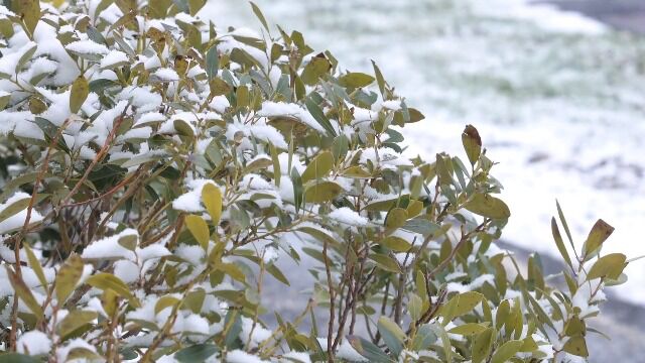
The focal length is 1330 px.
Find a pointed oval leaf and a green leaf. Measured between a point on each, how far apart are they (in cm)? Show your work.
Pointed oval leaf: at (69, 277), depth ≈ 119.0 cm
Green leaf: at (112, 285), depth ≈ 123.2 cm
Gap in the image plane ≈ 3.4 cm
Depth gap = 123.2 − 119.0 = 4.2 cm
Total distance = √(gap in the image plane² + depth gap²) = √(3.4² + 4.2²) = 5.4 cm
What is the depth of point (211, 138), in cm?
150.8
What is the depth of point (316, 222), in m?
1.479
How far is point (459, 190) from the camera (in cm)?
164.3
